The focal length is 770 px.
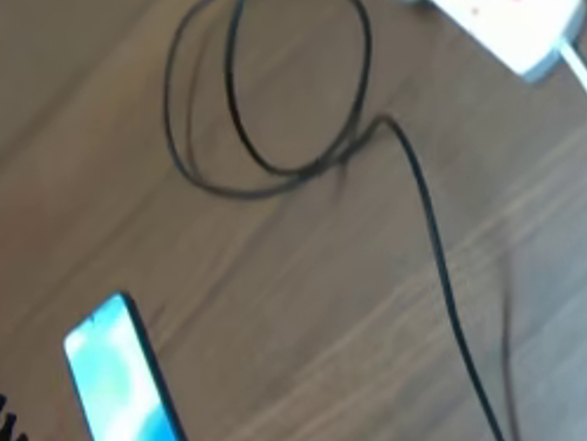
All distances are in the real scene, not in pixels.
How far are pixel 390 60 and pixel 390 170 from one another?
85 mm

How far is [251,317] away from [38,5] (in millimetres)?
325

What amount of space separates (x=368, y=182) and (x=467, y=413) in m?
0.17

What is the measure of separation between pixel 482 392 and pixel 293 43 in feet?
1.00

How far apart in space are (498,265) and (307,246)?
0.15 meters

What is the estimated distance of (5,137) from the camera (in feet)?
2.50

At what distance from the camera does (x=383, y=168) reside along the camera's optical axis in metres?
0.54

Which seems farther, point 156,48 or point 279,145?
point 156,48

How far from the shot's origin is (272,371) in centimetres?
55.6

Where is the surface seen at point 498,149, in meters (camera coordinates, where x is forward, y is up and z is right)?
(0.490, 0.046, 0.135)

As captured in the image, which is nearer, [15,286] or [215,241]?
[215,241]

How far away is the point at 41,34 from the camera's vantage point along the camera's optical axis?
687mm

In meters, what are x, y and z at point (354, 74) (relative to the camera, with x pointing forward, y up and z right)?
(0.567, 0.110, 0.047)

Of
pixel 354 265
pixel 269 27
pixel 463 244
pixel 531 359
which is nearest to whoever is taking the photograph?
pixel 531 359

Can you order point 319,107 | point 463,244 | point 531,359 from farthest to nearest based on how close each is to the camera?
1. point 319,107
2. point 463,244
3. point 531,359

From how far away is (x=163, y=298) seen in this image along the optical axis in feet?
2.06

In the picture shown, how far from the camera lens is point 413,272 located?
0.51 metres

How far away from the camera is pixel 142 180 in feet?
2.19

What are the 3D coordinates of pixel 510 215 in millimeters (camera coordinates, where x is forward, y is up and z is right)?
(477, 3, 139)

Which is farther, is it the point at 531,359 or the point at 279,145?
the point at 279,145

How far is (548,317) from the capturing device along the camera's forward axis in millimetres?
452

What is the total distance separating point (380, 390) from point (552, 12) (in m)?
0.27

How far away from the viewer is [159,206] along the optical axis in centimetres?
65.2
